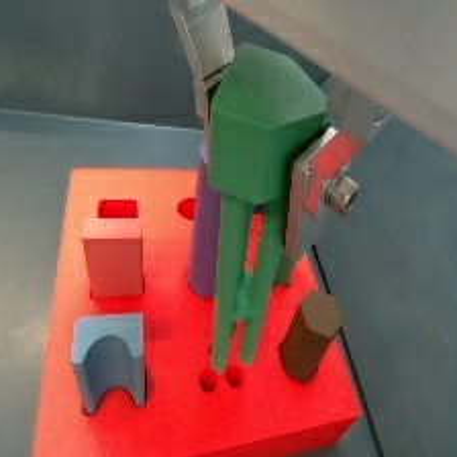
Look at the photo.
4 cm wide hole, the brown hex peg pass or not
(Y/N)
Y.
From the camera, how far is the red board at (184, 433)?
I'd estimate 21.5 cm.
